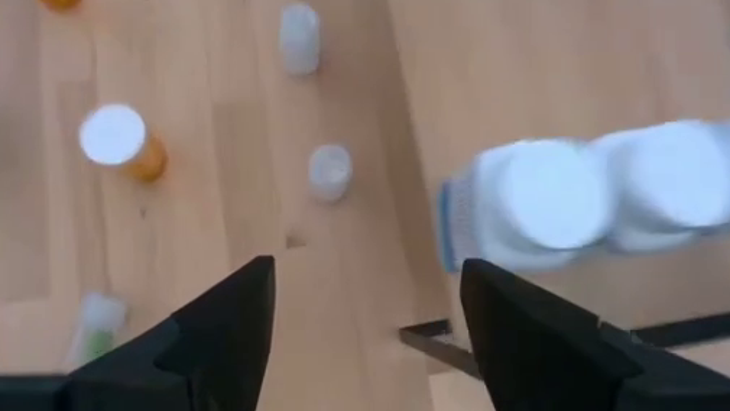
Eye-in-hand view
(1) If the cap @ (113, 130) and the white bottle @ (671, 161) were packed in a box in reverse order from how the photo shows them, which side would the white bottle @ (671, 161) be on, right or left? Answer in JSON.
Solution: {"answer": "left"}
(2) If two balls were rolled at equal speed straight from the camera, one to the cap @ (113, 130) and one to the white bottle @ (671, 161), which object would be hit later, the cap @ (113, 130) or the white bottle @ (671, 161)? Answer in JSON.
Solution: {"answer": "the cap"}
(3) Suppose a pointer is wrongly resting on the white bottle @ (671, 161) instead of the cap @ (113, 130). To fix it, should it slide right or left in the picture? Answer in JSON.
Solution: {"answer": "left"}
(4) For the cap @ (113, 130) and the white bottle @ (671, 161) to be equally far from the camera by moving only the white bottle @ (671, 161), should the white bottle @ (671, 161) go toward the camera or away from the camera? Answer in JSON.
Solution: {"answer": "away from the camera"}
